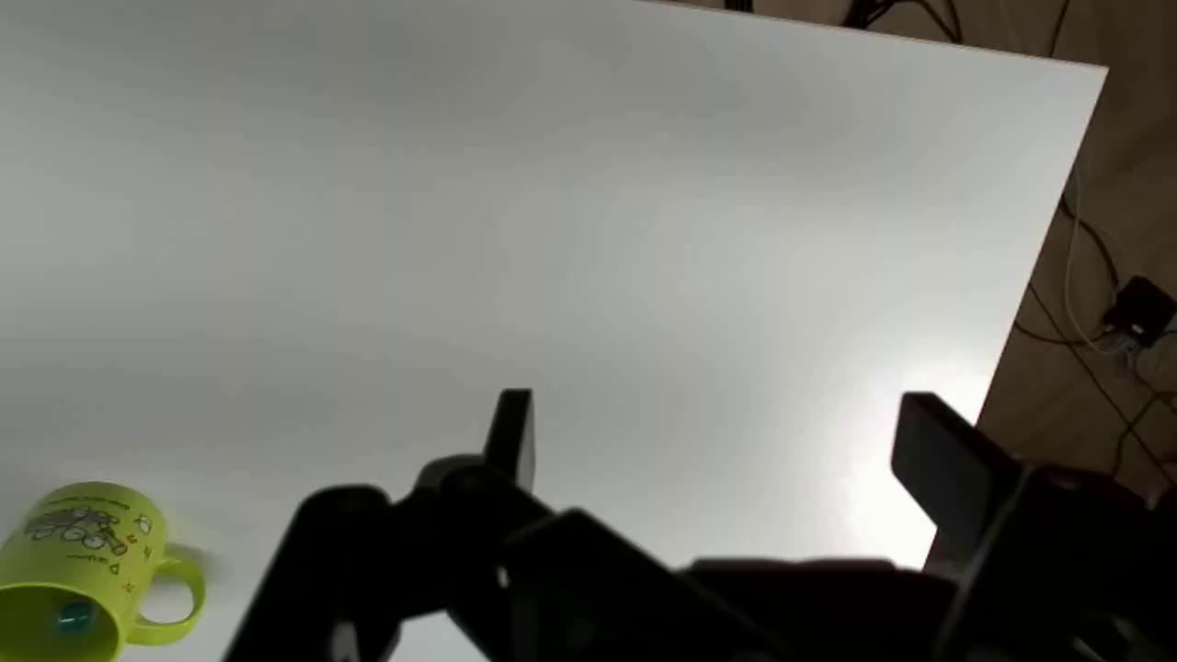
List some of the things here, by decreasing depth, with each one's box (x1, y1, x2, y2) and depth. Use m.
black power adapter: [1103, 276, 1177, 348], 1.649 m
teal object: [56, 600, 97, 635], 0.424 m
yellow-green mug: [0, 482, 205, 662], 0.391 m

